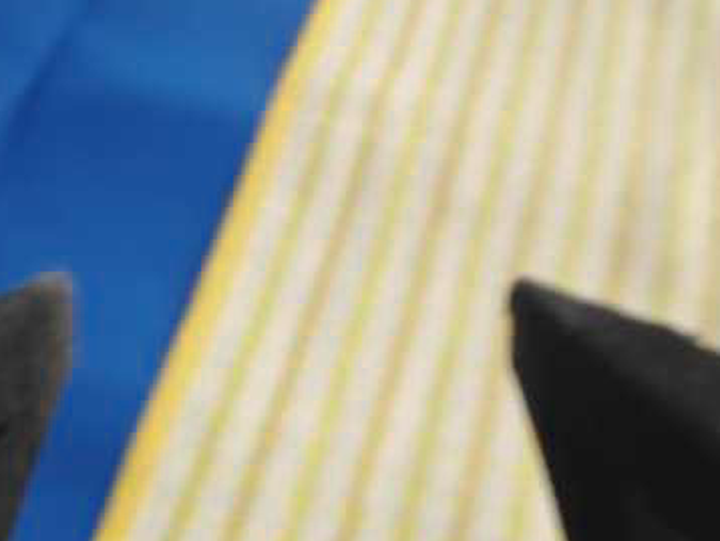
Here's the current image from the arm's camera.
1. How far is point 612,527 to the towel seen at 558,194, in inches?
10.1 inches.
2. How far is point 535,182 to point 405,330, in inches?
2.7 inches.
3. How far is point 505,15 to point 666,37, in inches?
2.1 inches.
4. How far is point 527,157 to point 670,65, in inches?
2.5 inches.
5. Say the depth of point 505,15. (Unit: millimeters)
428 millimeters.
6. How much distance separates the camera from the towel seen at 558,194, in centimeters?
38.6 centimeters.
